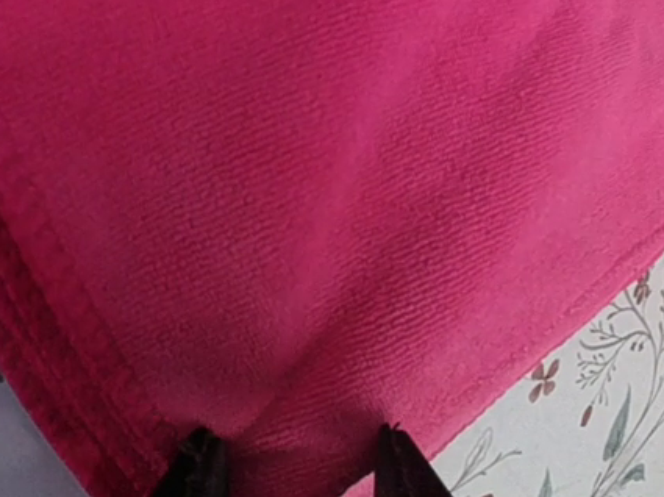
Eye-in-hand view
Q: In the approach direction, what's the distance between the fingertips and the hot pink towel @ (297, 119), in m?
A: ~0.021 metres
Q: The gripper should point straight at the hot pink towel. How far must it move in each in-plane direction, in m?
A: left: 0.001 metres and up: 0.059 metres
